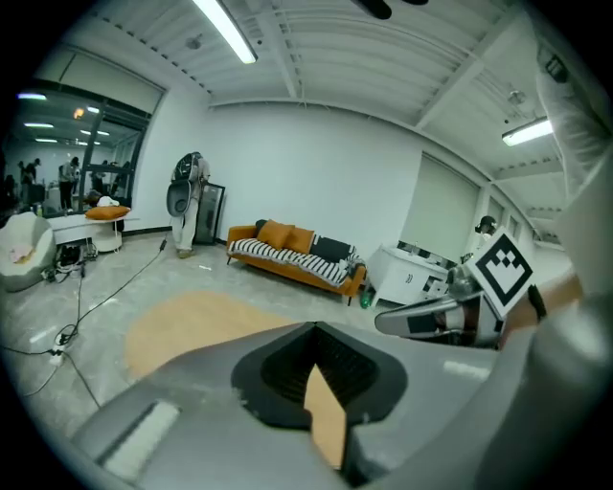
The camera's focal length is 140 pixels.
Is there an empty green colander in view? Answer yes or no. No
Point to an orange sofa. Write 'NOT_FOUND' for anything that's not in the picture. x=297, y=250
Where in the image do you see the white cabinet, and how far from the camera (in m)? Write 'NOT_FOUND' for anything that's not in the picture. x=412, y=273, 1.55 m
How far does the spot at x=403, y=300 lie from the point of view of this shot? That's 1.63 m.
